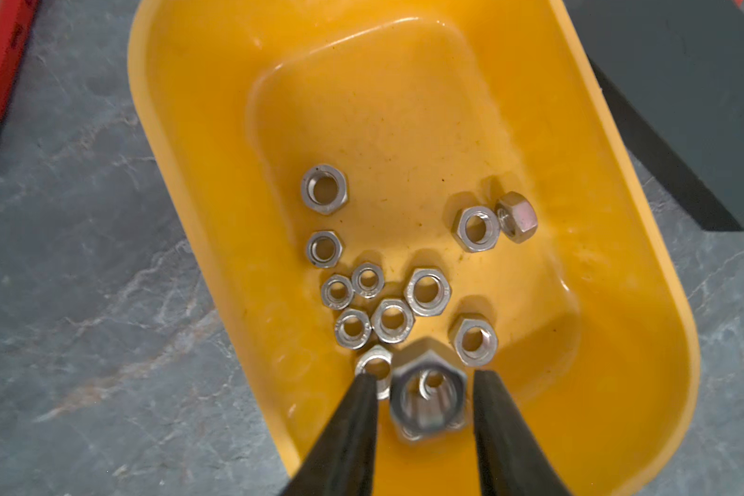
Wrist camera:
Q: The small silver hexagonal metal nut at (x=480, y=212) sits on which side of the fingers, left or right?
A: Right
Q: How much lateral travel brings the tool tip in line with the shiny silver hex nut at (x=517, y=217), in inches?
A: 2.1 in to the right
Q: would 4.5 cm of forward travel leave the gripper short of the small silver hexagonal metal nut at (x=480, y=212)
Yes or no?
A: Yes
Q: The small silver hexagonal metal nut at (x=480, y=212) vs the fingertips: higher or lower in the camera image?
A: Higher
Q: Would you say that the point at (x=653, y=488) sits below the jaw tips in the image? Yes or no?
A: Yes
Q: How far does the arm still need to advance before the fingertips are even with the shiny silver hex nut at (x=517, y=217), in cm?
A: 9.2 cm
